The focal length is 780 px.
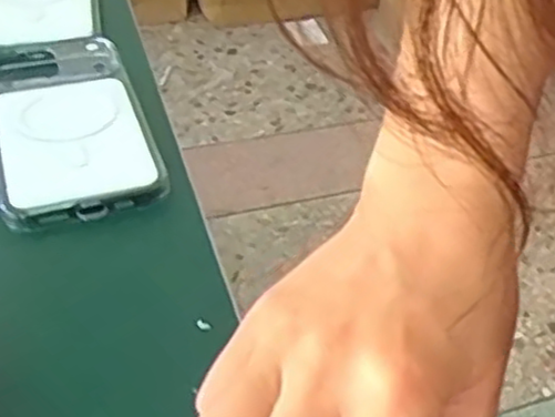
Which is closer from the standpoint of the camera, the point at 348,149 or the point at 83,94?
the point at 83,94

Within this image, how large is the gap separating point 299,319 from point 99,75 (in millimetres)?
298

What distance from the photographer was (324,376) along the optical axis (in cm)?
21.6

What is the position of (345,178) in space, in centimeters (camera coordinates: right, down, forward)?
(14.6, -6.5, 167.1)

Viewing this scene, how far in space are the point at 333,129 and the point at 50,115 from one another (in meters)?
1.371

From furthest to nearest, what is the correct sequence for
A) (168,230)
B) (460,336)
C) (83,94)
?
1. (83,94)
2. (168,230)
3. (460,336)

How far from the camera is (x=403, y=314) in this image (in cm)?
22.1

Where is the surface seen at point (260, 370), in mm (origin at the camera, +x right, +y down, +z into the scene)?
(-5, 47, 228)

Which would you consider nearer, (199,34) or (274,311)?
(274,311)

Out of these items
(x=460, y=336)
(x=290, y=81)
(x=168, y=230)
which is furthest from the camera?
(x=290, y=81)

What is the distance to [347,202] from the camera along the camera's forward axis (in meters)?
1.594

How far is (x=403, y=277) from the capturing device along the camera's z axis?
0.231 metres

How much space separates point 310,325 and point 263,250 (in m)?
1.254

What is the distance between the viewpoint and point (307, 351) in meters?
0.222

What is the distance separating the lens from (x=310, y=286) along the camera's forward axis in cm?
24.8

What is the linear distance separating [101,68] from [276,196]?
1134 millimetres

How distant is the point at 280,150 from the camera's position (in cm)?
173.2

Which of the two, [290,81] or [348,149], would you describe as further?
[290,81]

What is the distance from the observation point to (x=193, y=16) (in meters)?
2.135

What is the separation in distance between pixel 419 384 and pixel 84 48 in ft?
1.213

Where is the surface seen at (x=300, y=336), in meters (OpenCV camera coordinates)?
(0.007, 0.037, 0.227)

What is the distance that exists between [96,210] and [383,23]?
1.913 m

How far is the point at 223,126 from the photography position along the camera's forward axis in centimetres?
178.9
